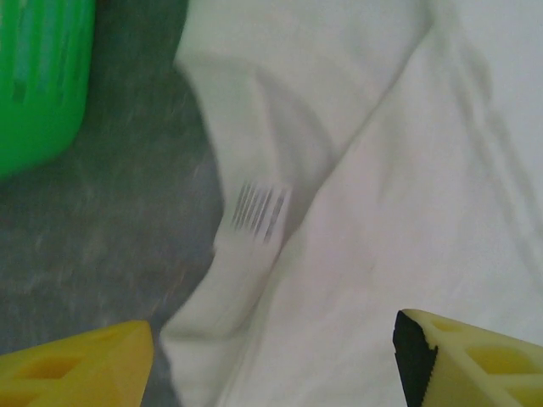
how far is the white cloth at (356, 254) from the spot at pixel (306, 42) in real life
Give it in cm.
10.0 centimetres
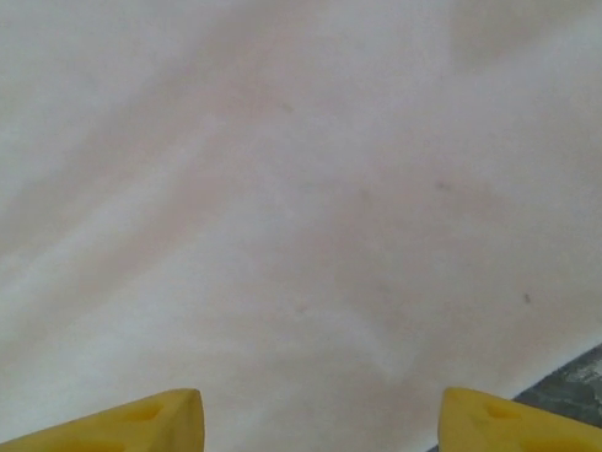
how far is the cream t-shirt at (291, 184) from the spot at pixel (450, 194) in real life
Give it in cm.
4.3 centimetres
